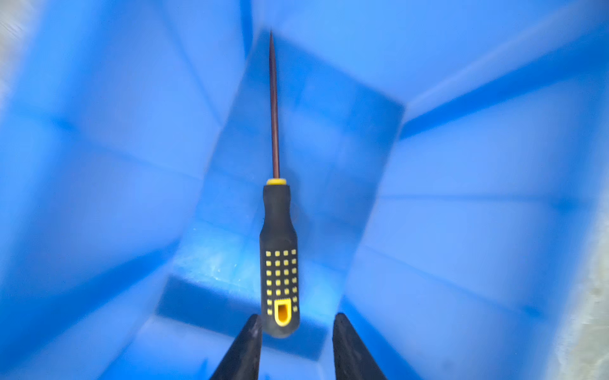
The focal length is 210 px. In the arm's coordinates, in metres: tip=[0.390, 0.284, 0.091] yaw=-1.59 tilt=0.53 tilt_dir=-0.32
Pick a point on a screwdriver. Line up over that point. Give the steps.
Screwdriver: at (278, 257)
Spot straight below the gripper: (289, 289)
Offset right in the image ≈ -0.006 m
Offset up in the image ≈ 0.017 m
Image right, in the arm's axes = (cos(yaw), sin(yaw)) = (cos(-1.59), sin(-1.59)) = (-0.019, -1.000)
Image up, in the arm's axes = (-sin(yaw), cos(yaw)) = (1.000, -0.019)
Move = offset right × image right + offset up × image up = -0.006 × (-0.019, -1.000) + 0.017 × (1.000, -0.019) = (0.017, 0.006) m
Target = tip + move = (0.390, 0.284) + (0.017, 0.006) = (0.407, 0.290) m
Length of the move = √(0.017² + 0.006²) = 0.018 m
Already lined up (within 0.02 m)? 0.018 < 0.02, so yes
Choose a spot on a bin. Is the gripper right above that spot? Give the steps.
Bin: at (462, 165)
Spot straight below the gripper: (289, 289)
Offset right in the image ≈ 0.082 m
Offset up in the image ≈ 0.066 m
Image right, in the arm's axes = (cos(yaw), sin(yaw)) = (cos(-1.59), sin(-1.59)) = (-0.019, -1.000)
Image up, in the arm's axes = (-sin(yaw), cos(yaw)) = (1.000, -0.019)
Move = offset right × image right + offset up × image up = 0.082 × (-0.019, -1.000) + 0.066 × (1.000, -0.019) = (0.064, -0.083) m
Target = tip + move = (0.390, 0.284) + (0.064, -0.083) = (0.454, 0.201) m
Length of the move = √(0.064² + (-0.083)²) = 0.105 m
Lined up (within 0.02 m)? 0.105 ≥ 0.02, so no
